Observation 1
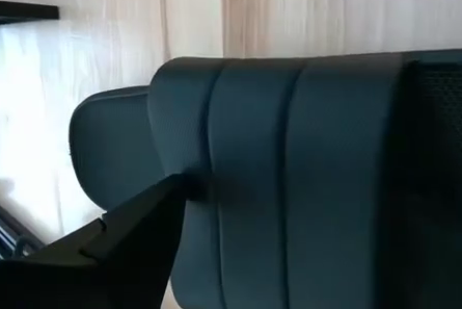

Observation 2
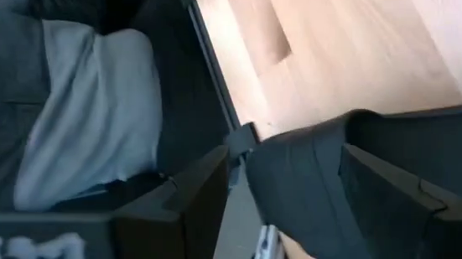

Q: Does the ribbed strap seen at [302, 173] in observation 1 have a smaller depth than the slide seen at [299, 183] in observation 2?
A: Yes.
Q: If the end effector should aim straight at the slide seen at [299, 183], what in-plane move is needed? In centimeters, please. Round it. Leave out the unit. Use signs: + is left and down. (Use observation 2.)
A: (-2, 5)
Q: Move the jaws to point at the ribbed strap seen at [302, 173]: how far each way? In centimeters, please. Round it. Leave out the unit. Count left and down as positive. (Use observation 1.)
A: (-1, -1)
